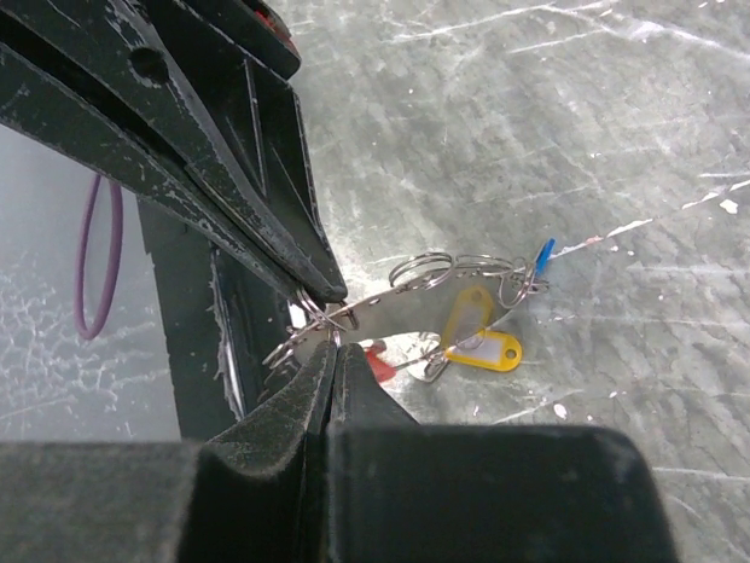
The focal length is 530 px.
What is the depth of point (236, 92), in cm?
16.4
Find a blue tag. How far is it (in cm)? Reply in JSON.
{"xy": [550, 244], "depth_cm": 30.9}
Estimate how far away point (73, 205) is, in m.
0.476
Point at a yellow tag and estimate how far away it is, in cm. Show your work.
Pixel: (493, 350)
Edges: (461, 344), (521, 356)
Span in the image = √((521 − 461)² + (356 − 344)²) = 61 px
Actual span ≈ 3.5 cm
Depth = focal length × actual span / span in the image = 530 × 3.5 / 61 = 30.4 cm
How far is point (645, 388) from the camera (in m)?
0.276
